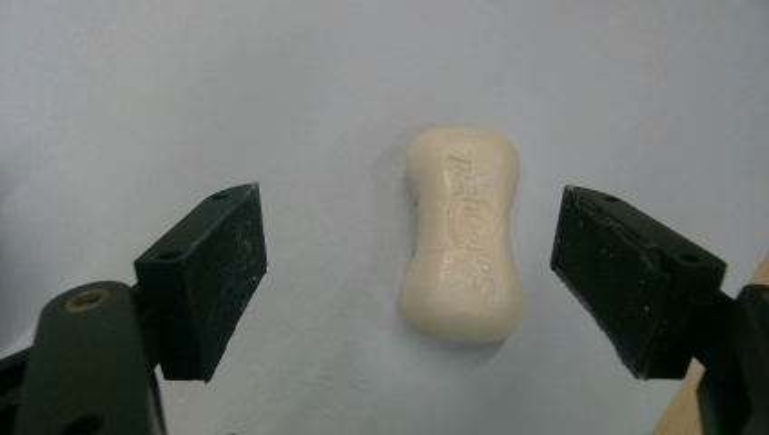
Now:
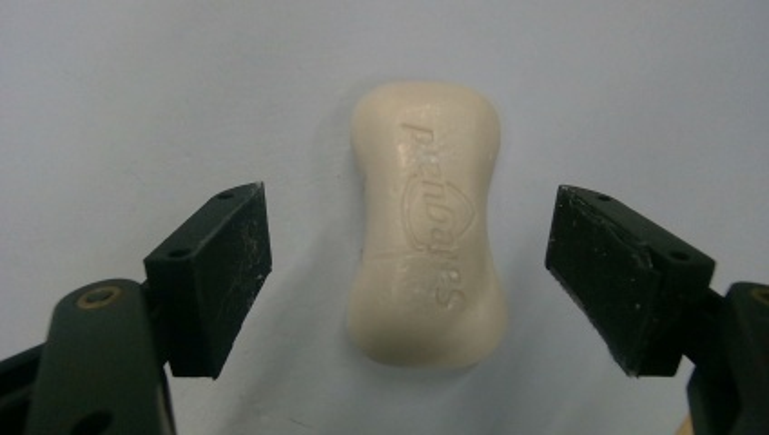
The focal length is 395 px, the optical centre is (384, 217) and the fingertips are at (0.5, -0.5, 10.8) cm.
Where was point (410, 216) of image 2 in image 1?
[454, 223]
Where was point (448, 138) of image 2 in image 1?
[483, 168]
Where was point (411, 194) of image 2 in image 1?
[454, 207]
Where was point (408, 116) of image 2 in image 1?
[453, 151]
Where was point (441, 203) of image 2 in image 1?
[477, 214]
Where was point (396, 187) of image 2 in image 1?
[443, 201]
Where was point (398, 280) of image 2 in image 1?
[444, 268]
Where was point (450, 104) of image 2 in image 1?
[485, 143]
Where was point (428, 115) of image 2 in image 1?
[468, 150]
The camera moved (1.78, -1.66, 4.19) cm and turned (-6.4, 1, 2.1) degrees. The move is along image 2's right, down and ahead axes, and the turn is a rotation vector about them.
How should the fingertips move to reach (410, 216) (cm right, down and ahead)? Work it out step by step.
Match in image 1: (454, 223)
Lens distortion: small
Without the rotation = (454, 223) rotated by (6.4, -1, -2.1) degrees = (447, 176)
Shift in y = 176 - 216 = -40 px
Pixels from centre = 176 - 217 = -41 px
Depth = (focal length * move down - pixels from centre * move ahead) / shift = (395 * (-1.66) - (-41) * 4.19) / (-40) = (-655.7 - (-171.79)) / (-40) = -483.91 / (-40) = 12.1 cm
Right of the camera = (x - centre x) * depth / focal length = (410 - 384) * 12.1 / 395 = 0.8 cm
Down from the camera = (y - centre y) * depth / focal length = (216 - 217) * 12.1 / 395 = 0.0 cm
From the fingertips = (right, down, depth) - fingertips = (0.8, 0.0, 12.1) - (0.5, -0.5, 10.8) = (0.3, 0.5, 1.3) cm
Would the fingertips close on that exact spot? maybe
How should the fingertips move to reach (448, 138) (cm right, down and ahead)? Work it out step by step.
Match in image 1: (483, 168)
Lens distortion: small
Without the rotation = (483, 168) rotated by (6.4, -1, -2.1) degrees = (475, 119)
Shift in x = 475 - 448 = 27 px
Pixels from centre = 475 - 384 = 91 px
Depth = (focal length * move right - pixels from centre * move ahead) / shift = (395 * 1.78 - 91 * 4.19) / 27 = (703.1 - 381.29) / 27 = 321.81 / 27 = 11.9 cm
Right of the camera = (x - centre x) * depth / focal length = (448 - 384) * 11.9 / 395 = 1.9 cm
Down from the camera = (y - centre y) * depth / focal length = (138 - 217) * 11.9 / 395 = -2.4 cm
From the fingertips = (right, down, depth) - fingertips = (1.9, -2.4, 11.9) - (0.5, -0.5, 10.8) = (1.4, -1.9, 1.1) cm
Would the fingertips close on that exact spot? no
